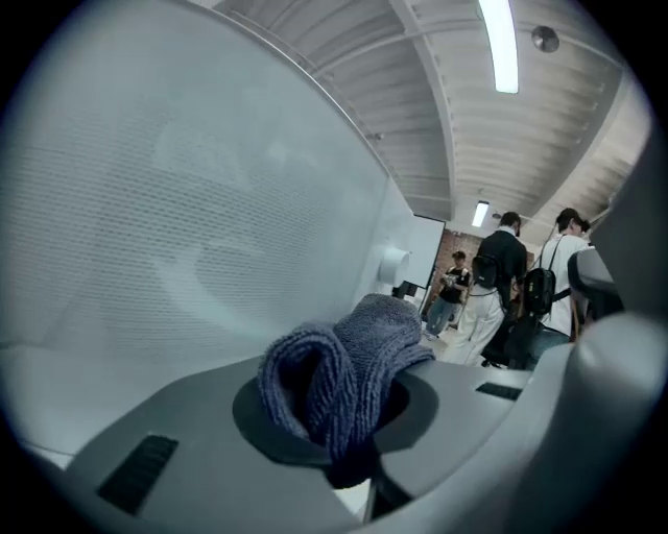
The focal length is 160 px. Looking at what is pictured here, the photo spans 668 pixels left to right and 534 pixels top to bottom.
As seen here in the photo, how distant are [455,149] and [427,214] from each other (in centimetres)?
313.4

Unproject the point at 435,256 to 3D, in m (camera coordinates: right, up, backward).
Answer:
(1.330, 0.114, -1.804)

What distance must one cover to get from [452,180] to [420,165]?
0.67 meters

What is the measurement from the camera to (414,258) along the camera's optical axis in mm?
1939

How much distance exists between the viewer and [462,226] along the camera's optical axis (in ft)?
11.75

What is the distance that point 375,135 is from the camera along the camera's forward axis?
6.981 ft

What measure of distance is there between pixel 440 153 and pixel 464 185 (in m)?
1.01

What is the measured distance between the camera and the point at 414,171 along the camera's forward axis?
2745 mm

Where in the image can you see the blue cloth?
(340,386)

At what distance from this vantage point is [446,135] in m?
1.36

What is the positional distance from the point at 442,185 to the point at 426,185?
1.183ft

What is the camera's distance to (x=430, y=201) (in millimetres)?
3682

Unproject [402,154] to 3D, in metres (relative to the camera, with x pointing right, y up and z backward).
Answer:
(1.290, 2.019, -2.397)

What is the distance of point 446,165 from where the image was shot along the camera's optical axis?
2.14 metres

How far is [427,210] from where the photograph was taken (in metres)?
4.30
